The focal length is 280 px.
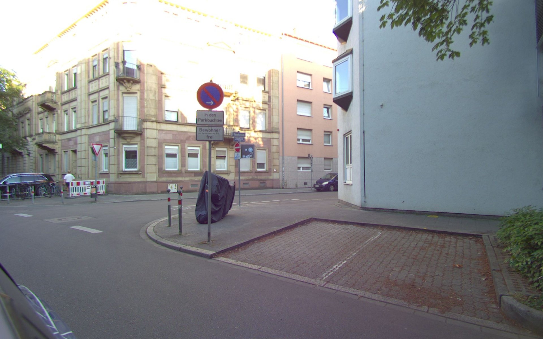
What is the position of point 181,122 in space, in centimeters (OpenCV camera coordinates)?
(-646, -342, 2140)

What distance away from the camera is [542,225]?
4.24m

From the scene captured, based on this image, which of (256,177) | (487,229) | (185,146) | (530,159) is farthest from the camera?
(256,177)

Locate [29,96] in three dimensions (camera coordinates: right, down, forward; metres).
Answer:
(-25.78, -7.56, 30.58)

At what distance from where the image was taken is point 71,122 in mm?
24442

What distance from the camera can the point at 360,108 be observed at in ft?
33.3

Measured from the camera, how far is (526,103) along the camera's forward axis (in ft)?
24.7

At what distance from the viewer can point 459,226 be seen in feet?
23.1

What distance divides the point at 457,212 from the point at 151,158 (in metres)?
18.2

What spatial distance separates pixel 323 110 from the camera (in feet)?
103

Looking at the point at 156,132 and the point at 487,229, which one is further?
the point at 156,132

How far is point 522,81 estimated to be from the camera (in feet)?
25.1

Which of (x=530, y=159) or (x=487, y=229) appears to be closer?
(x=487, y=229)

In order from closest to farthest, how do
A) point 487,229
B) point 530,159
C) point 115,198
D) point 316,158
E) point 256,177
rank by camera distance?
1. point 487,229
2. point 530,159
3. point 115,198
4. point 256,177
5. point 316,158

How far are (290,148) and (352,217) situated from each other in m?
18.5

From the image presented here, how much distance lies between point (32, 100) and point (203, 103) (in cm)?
3386

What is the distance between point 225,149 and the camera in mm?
23176

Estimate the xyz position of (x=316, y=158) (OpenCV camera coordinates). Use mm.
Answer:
(5005, -942, 28526)

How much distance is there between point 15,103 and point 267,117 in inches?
1233

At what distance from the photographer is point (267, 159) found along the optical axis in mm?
25501

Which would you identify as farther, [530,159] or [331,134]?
[331,134]

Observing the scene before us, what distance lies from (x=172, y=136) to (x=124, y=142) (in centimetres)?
323

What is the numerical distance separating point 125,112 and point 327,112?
20.0 meters
